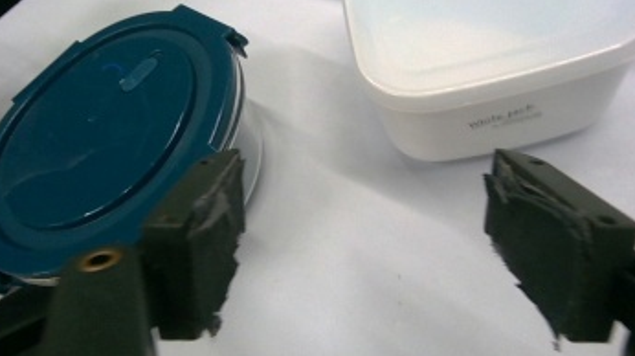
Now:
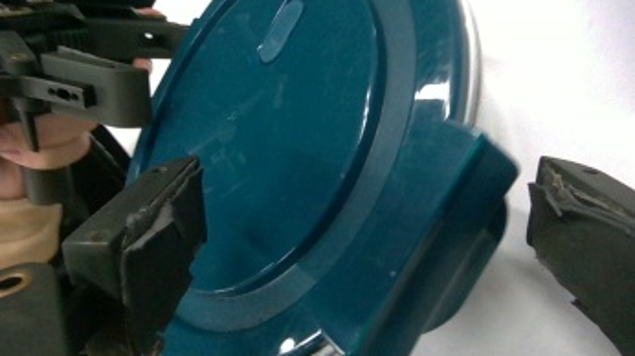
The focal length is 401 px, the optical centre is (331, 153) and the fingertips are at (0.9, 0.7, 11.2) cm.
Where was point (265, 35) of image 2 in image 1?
[127, 74]
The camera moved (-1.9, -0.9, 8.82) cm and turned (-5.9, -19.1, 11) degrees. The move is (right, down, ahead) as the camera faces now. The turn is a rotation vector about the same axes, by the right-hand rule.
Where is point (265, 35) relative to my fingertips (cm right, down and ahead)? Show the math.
Same point in image 1: (127, 74)
Lens distortion: small
With the camera's turn undone = (127, 74) rotated by (5.9, 19.1, -11) degrees = (259, 66)
Disparity in y = 66 - 35 = 31 px
Pixels from centre = 66 - 153 = -87 px
Depth = (focal length * move down - pixels from centre * move ahead) / disparity = (401 * (-0.9) - (-87) * 8.82) / 31 = (-360.9 - (-767.34)) / 31 = 406.44 / 31 = 13.1 cm
Right of the camera = (x - centre x) * depth / focal length = (265 - 331) * 13.1 / 401 = -2.2 cm
Down from the camera = (y - centre y) * depth / focal length = (35 - 153) * 13.1 / 401 = -3.9 cm
Offset = (right, down, depth) - fingertips = (-2.2, -3.9, 13.1) - (0.9, 0.7, 11.2) = (-3.1, -4.6, 1.9) cm
Would the fingertips close on that exact spot? no
